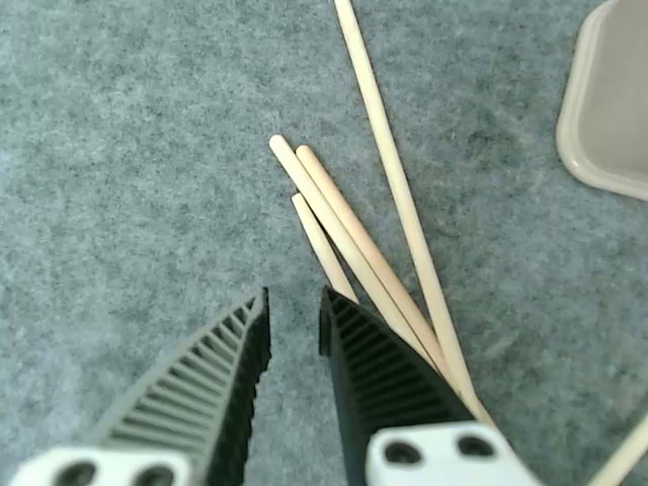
the spot at pixel (35, 227) → the spot at pixel (486, 260) length (inches):
6.2
the spot at pixel (450, 392) z-depth (inches):
3.4
sensor-to-spot at pixel (486, 260) distance (inches):
6.3
the spot at pixel (198, 242) distance from lens (inches):
6.2
